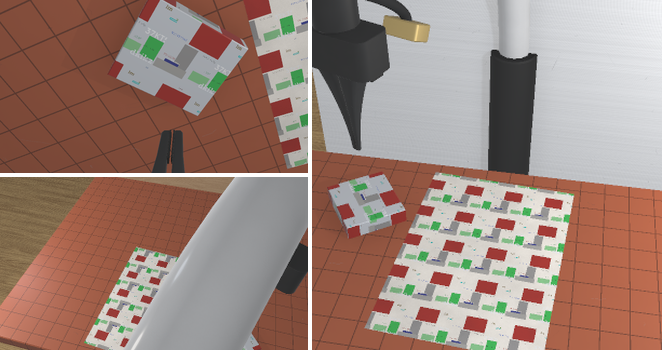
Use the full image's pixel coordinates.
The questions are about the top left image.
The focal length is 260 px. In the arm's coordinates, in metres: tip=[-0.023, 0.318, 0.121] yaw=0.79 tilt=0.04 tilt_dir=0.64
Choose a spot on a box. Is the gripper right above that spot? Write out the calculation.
Box: pixel (176, 54)
Spot straight below the gripper: (174, 62)
Error right in the picture ≈ 0.002 m
Error up in the picture ≈ 0.008 m
Picture right, in the arm's axes = (cos(yaw), sin(yaw)) = (cos(0.79), sin(0.79)) = (0.704, 0.710)
Picture up, in the arm's axes = (-sin(yaw), cos(yaw)) = (-0.710, 0.704)
Move = error right × picture right + error up × picture up = 0.002 × (0.704, 0.710) + 0.008 × (-0.710, 0.704) = (-0.004, 0.007) m
Target = tip + move = (-0.023, 0.318) + (-0.004, 0.007) = (-0.027, 0.325) m
Distance to move = √((-0.004)² + 0.007²) = 0.008 m
Lined up (within 0.02 m)? 0.008 < 0.02, so yes
